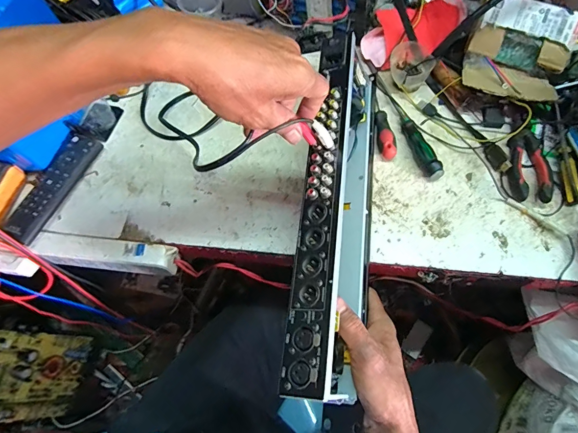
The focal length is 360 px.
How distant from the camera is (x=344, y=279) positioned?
41.1cm

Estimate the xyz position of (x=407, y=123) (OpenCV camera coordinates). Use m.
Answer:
(0.168, -0.130, 0.495)

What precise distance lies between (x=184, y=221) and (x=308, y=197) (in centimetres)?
20.0

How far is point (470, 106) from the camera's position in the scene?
0.502m

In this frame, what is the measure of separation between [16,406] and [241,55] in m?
0.771

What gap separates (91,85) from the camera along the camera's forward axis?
0.860ft

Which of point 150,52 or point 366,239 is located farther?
point 366,239

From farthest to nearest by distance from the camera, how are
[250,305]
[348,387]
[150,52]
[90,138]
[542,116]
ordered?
[250,305]
[90,138]
[542,116]
[348,387]
[150,52]

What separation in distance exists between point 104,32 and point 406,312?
0.774 m

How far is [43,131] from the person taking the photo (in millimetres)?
530

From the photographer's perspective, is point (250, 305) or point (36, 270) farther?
point (250, 305)

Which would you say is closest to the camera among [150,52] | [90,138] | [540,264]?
[150,52]

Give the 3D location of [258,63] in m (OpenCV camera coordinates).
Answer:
(-0.021, -0.114, 0.274)

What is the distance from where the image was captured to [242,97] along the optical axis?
0.283m

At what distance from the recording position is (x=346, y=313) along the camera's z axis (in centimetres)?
36.1

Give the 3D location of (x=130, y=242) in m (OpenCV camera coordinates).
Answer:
(-0.198, 0.033, 0.486)

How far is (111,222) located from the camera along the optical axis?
0.500 meters

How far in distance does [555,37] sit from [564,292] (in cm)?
33.7

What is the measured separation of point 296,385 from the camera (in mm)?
295

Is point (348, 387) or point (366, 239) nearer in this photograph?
point (348, 387)

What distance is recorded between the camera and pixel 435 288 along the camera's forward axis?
2.366ft

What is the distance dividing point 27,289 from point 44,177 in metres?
0.156

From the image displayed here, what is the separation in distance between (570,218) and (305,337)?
0.381m
